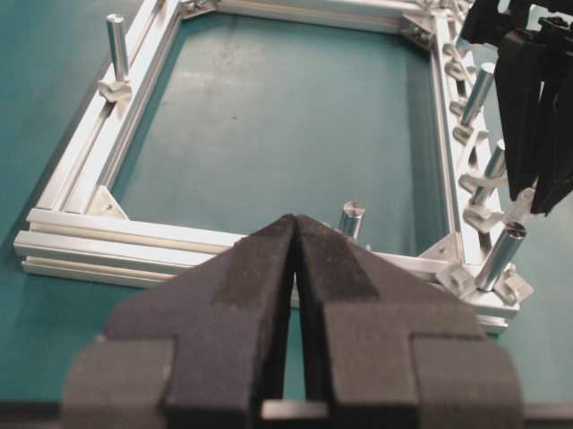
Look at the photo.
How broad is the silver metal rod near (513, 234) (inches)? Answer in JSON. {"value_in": 0.5}
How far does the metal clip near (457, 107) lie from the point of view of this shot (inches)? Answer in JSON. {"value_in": 17.8}
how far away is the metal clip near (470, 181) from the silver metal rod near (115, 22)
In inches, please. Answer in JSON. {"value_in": 10.8}
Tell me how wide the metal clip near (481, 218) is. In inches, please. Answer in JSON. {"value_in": 0.9}
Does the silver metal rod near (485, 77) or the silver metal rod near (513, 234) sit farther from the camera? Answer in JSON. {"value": "silver metal rod near (485, 77)"}
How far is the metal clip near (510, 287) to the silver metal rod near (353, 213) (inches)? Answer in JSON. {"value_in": 4.6}
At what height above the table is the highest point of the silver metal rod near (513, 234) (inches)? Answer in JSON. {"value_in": 3.2}
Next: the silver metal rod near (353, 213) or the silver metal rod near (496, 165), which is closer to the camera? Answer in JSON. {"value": "silver metal rod near (353, 213)"}
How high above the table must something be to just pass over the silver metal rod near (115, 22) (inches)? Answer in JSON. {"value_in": 3.3}
